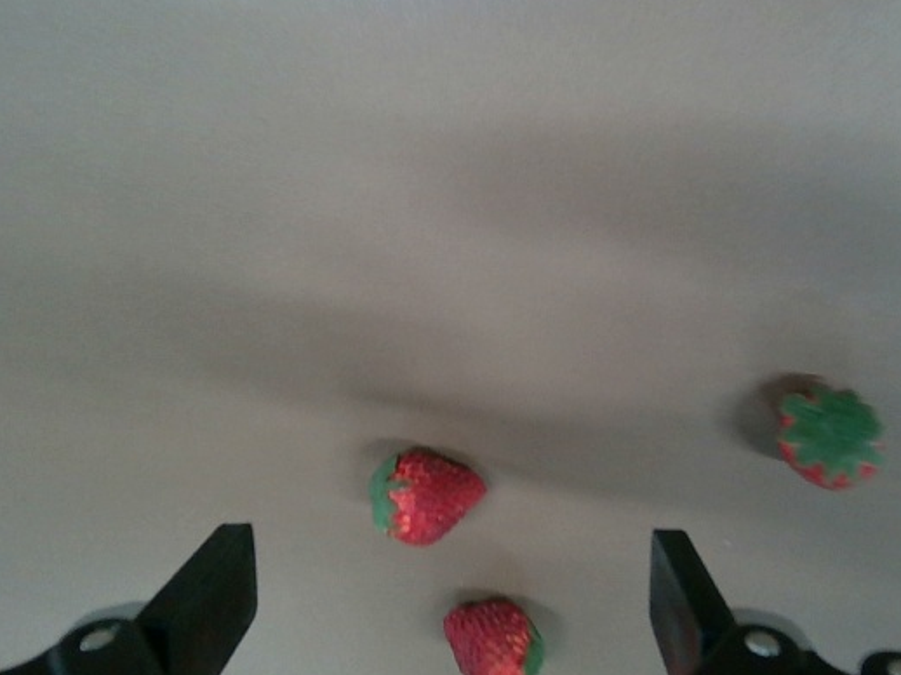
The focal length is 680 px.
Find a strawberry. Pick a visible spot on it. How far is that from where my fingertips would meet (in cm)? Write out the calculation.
Where the fingertips would meet: at (459, 541), depth ~ 16.4 cm
Strawberry: at (423, 493), depth ~ 22.7 cm
Ahead = object depth - fingertip depth = 22.7 - 16.4 = 6.3 cm
Right of the fingertips ~ -1.6 cm
Down from the fingertips ~ 0.6 cm
Distance = sqrt(ahead**2 + right**2 + down**2) = sqrt(6.3**2 + (-1.6)**2 + 0.6**2) = 6.5 cm
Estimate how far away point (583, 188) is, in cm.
20.7
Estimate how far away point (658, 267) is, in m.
0.214
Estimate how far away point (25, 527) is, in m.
0.270
